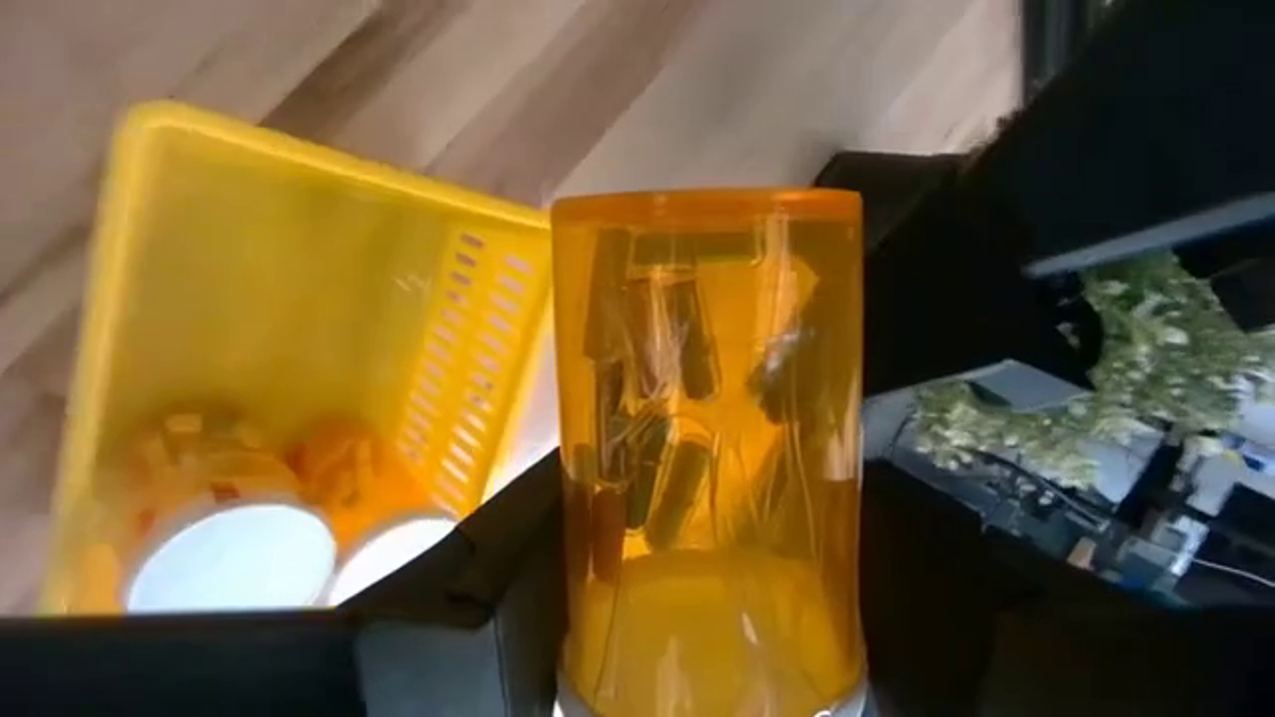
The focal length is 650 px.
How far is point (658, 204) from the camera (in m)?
0.067
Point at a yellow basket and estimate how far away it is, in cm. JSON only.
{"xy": [297, 259], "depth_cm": 20.2}
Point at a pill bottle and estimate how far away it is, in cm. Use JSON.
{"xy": [708, 449], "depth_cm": 7.0}
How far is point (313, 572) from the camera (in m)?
0.176
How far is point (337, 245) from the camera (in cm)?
20.8
